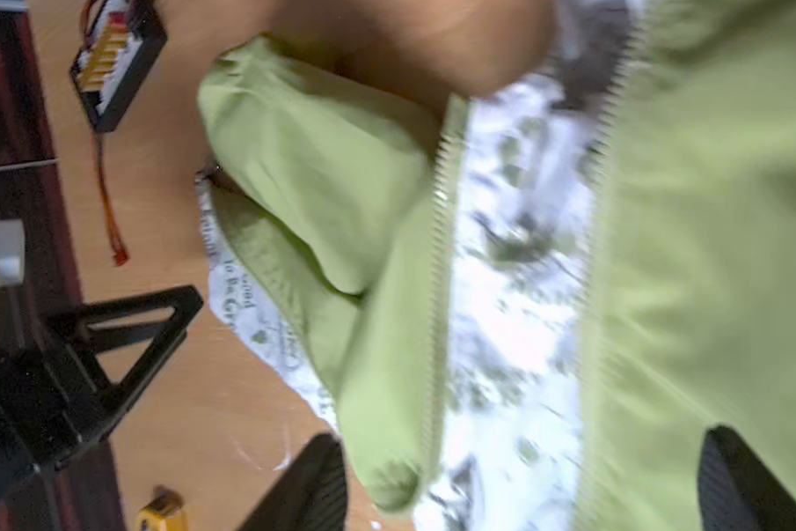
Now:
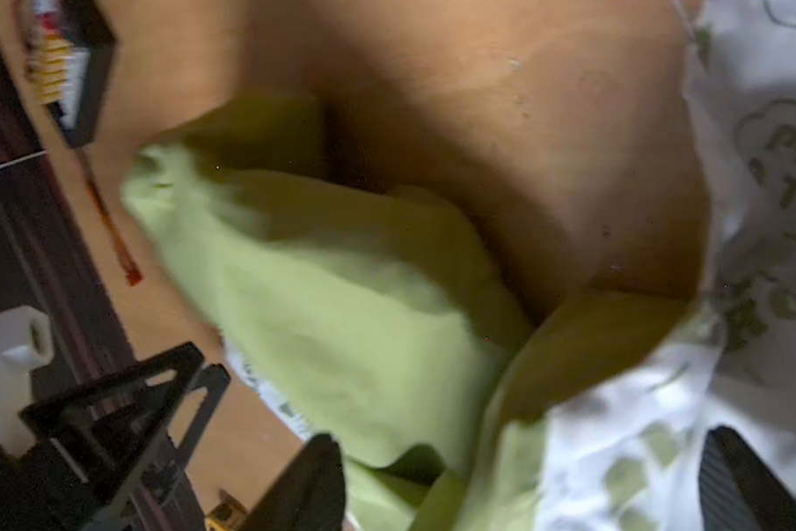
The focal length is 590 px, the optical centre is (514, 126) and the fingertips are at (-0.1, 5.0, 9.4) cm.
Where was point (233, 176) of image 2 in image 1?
[290, 58]
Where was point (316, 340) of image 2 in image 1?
[326, 176]
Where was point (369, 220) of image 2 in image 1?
[370, 98]
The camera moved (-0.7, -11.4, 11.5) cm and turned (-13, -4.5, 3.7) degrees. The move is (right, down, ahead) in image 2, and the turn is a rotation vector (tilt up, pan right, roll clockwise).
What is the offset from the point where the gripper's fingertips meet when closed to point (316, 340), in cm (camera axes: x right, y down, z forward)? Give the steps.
Same point in image 1: (326, 176)
Lens distortion: small
Corrected for the turn = (326, 176) rotated by (13, 4.5, -3.7) degrees = (375, 52)
Disparity in y = 52 - 340 = -288 px
Pixels from centre = 52 - 126 = -74 px
Depth = (focal length × move down - pixels from centre × move ahead) / disparity = (590 × (-11.4) - (-74) × 11.5) / (-288) = (-6726 - (-851)) / (-288) = -5875 / (-288) = 20.4 cm
Right of the camera ≈ -6.9 cm
Down from the camera ≈ 7.0 cm
Offset = (right, down, depth) - fingertips = (-6.9, 7.0, 20.4) - (-0.1, 5.0, 9.4) = (-6.8, 2.0, 11.0) cm
Would closing now pinch that exact spot? no
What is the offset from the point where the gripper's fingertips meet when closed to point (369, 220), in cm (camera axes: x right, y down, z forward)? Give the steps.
Same point in image 1: (370, 98)
Lens distortion: small
Corrected for the turn = (370, 98) rotated by (13, 4.5, -3.7) degrees = (408, -30)
Disparity in y = -30 - 220 = -250 px
Pixels from centre = -30 - 126 = -156 px
Depth = (focal length × move down - pixels from centre × move ahead) / disparity = (590 × (-11.4) - (-156) × 11.5) / (-250) = (-6726 - (-1794)) / (-250) = -4932 / (-250) = 19.7 cm
Right of the camera ≈ -4.9 cm
Down from the camera ≈ 3.0 cm
Offset = (right, down, depth) - fingertips = (-4.9, 3.0, 19.7) - (-0.1, 5.0, 9.4) = (-4.8, -2.0, 10.3) cm
Would closing now pinch that exact spot? no
